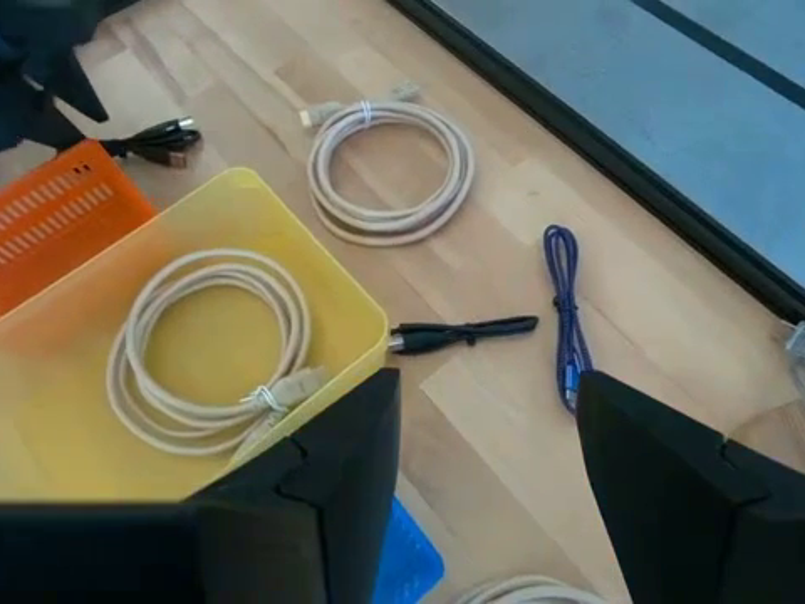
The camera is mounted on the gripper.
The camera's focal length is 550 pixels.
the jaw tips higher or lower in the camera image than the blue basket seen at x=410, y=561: higher
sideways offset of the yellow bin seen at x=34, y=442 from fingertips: left 30 cm
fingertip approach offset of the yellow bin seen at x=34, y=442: 23 cm
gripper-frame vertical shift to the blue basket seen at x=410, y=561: down 20 cm
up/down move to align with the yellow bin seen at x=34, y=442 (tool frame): down 18 cm
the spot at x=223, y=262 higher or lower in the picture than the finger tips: higher
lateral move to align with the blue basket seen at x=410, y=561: left 3 cm
